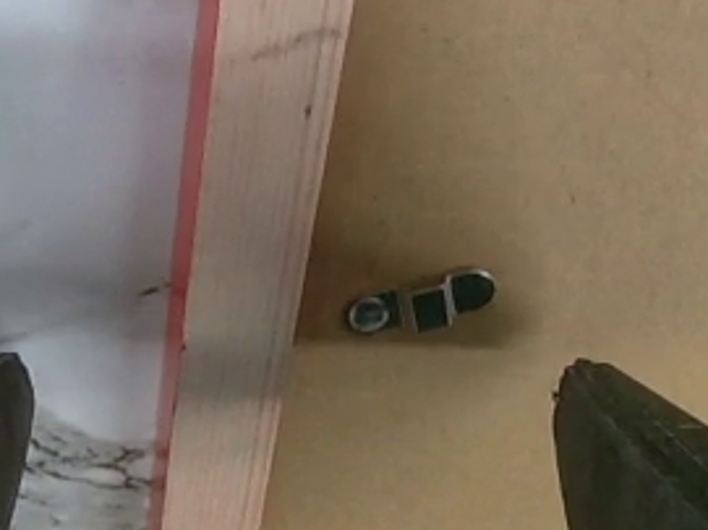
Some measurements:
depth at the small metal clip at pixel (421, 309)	16 cm
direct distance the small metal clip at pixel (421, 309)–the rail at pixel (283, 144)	4 cm
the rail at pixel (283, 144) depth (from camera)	13 cm
